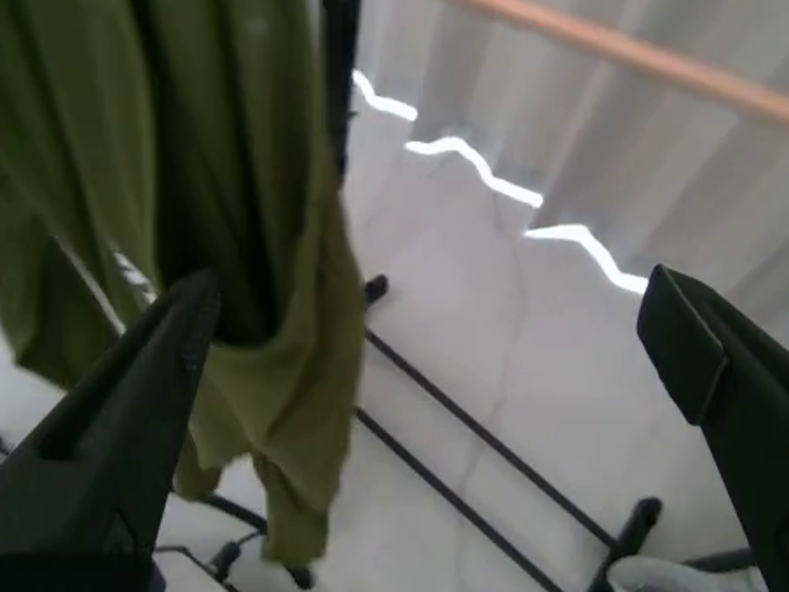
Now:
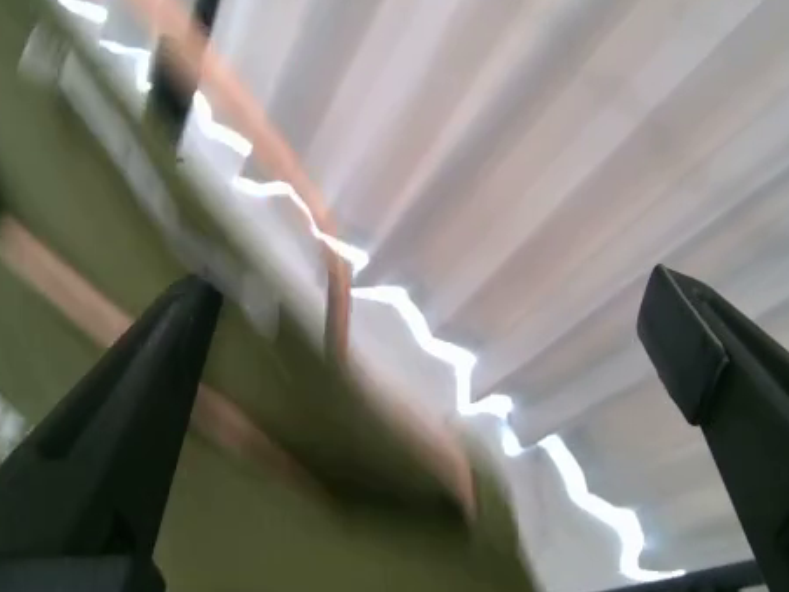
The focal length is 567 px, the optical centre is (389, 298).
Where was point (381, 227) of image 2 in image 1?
[552, 168]
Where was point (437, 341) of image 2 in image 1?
[629, 274]
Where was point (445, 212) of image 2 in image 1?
[620, 132]
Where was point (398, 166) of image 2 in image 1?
[561, 96]
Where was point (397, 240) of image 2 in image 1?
[566, 181]
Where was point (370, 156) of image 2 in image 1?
[530, 92]
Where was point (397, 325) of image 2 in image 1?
[583, 260]
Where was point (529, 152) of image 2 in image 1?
[710, 42]
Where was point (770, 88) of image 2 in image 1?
out of view
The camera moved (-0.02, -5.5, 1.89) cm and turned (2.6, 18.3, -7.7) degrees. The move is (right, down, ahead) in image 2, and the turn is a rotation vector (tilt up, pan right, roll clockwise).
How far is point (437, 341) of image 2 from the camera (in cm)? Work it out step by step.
Same point in image 1: (629, 274)
Lens distortion: small
Corrected for the turn = (629, 274) rotated by (-2.6, -18.3, 7.7) degrees = (435, 319)
Shift in y = 319 - 341 = -22 px
Pixels from centre = 319 - 298 = 21 px
Depth = (focal length · move down - pixels from centre · move ahead) / shift = (567 · (-5.5) - 21 · 1.89) / (-22) = (-3118.5 - 39.69) / (-22) = -3158.19 / (-22) = 143.6 cm
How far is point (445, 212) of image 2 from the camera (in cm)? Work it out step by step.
Same point in image 1: (620, 132)
Lens distortion: small
Corrected for the turn = (620, 132) rotated by (-2.6, -18.3, 7.7) degrees = (443, 189)
Shift in y = 189 - 212 = -23 px
Pixels from centre = 189 - 298 = -109 px
Depth = (focal length · move down - pixels from centre · move ahead) / shift = (567 · (-5.5) - (-109) · 1.89) / (-23) = (-3118.5 - (-206.01)) / (-23) = -2912.49 / (-23) = 126.6 cm
